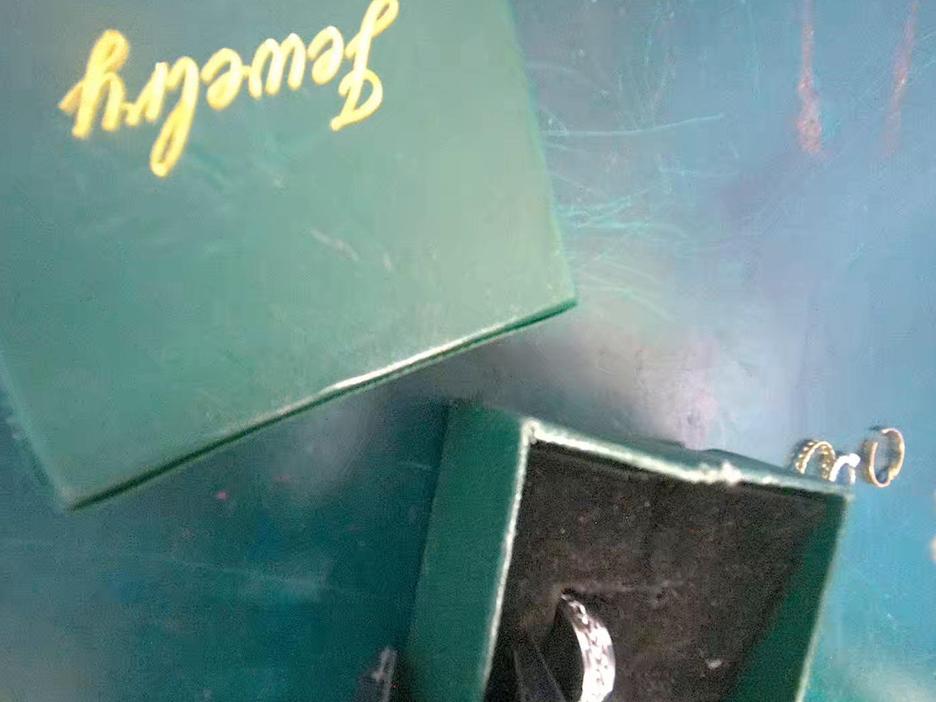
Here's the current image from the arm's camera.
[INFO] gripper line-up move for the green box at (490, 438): 1 cm to the right, then 5 cm up.
